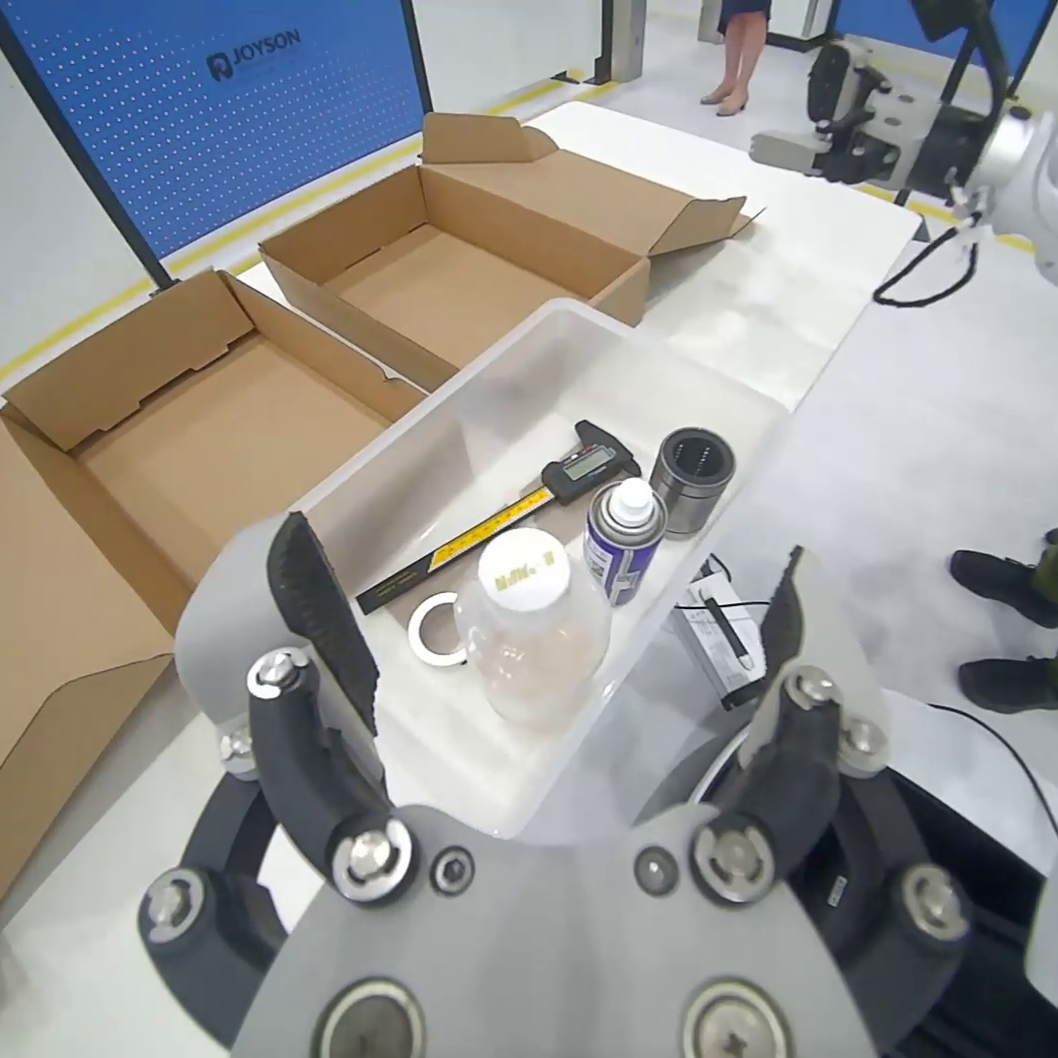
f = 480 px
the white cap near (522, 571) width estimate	3 cm
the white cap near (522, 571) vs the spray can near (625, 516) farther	the spray can
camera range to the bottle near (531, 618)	15 cm
